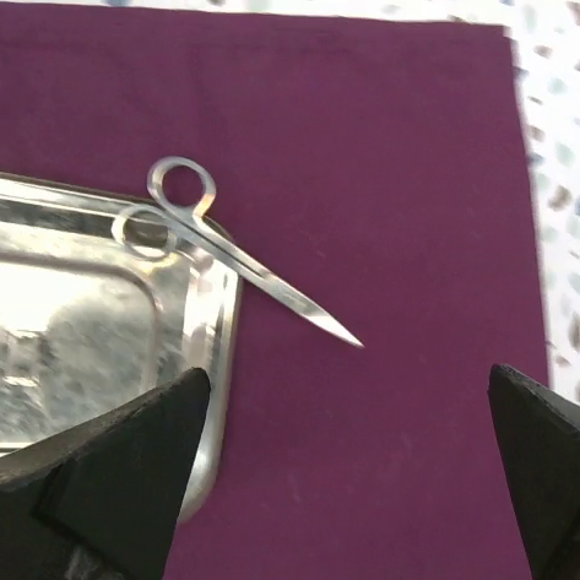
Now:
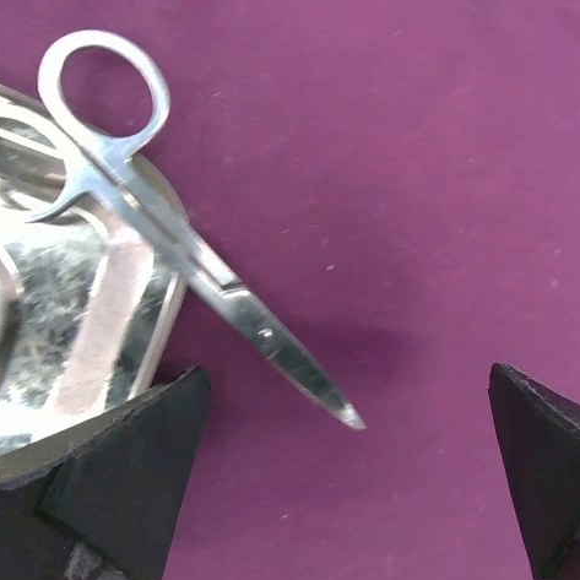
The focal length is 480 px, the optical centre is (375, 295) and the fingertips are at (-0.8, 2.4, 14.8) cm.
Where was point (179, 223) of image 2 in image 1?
[231, 246]
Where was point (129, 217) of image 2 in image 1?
[205, 249]
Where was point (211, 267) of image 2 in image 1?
[252, 266]
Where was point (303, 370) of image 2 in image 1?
[323, 318]
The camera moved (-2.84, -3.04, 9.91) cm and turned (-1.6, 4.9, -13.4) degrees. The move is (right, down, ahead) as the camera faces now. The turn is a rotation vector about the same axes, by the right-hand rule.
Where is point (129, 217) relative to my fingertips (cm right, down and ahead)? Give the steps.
Match in image 1: (205, 249)
Lens distortion: small
Corrected for the turn = (205, 249) rotated by (1.6, -4.9, 13.4) degrees = (174, 189)
Shift in x = 174 - 129 = 45 px
Pixels from centre = 174 - 375 = -201 px
Depth = (focal length * move right - pixels from centre * move ahead) / shift = (480 * (-2.84) - (-201) * 9.91) / 45 = (-1363.2 - (-1991.91)) / 45 = 628.71 / 45 = 14.0 cm
Right of the camera = (x - centre x) * depth / focal length = (129 - 375) * 14.0 / 480 = -7.2 cm
Down from the camera = (y - centre y) * depth / focal length = (217 - 295) * 14.0 / 480 = -2.3 cm
From the fingertips = (right, down, depth) - fingertips = (-7.2, -2.3, 14.0) - (-0.8, 2.4, 14.8) = (-6.4, -4.7, -0.8) cm
Would closing now pinch that exact spot? no
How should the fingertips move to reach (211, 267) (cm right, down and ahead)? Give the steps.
Match in image 1: (252, 266)
Lens distortion: small
Corrected for the turn = (252, 266) rotated by (1.6, -4.9, 13.4) degrees = (219, 218)
Shift in y = 218 - 267 = -49 px
Pixels from centre = 218 - 295 = -77 px
Depth = (focal length * move down - pixels from centre * move ahead) / shift = (480 * (-3.04) - (-77) * 9.91) / (-49) = (-1459.2 - (-763.07)) / (-49) = -696.13 / (-49) = 14.2 cm
Right of the camera = (x - centre x) * depth / focal length = (211 - 375) * 14.2 / 480 = -4.9 cm
Down from the camera = (y - centre y) * depth / focal length = (267 - 295) * 14.2 / 480 = -0.8 cm
From the fingertips = (right, down, depth) - fingertips = (-4.9, -0.8, 14.2) - (-0.8, 2.4, 14.8) = (-4.1, -3.2, -0.6) cm
Would closing now pinch that exact spot? no
